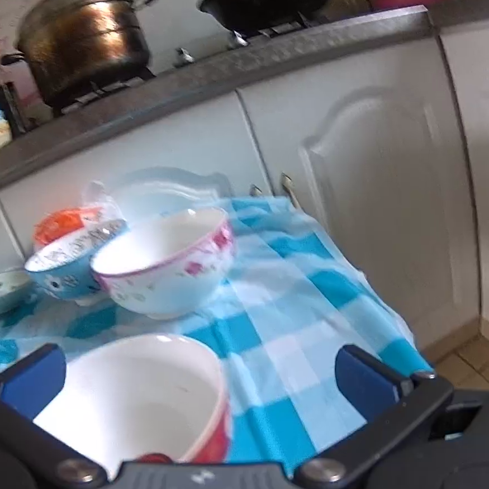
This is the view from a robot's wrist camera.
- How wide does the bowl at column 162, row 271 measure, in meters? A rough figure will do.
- Approximately 0.10 meters.
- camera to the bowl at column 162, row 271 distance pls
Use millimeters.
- Approximately 284 millimeters.
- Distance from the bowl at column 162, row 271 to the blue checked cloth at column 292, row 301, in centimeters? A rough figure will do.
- Approximately 9 centimeters.
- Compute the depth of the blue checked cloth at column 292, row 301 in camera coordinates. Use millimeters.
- Approximately 280 millimeters.
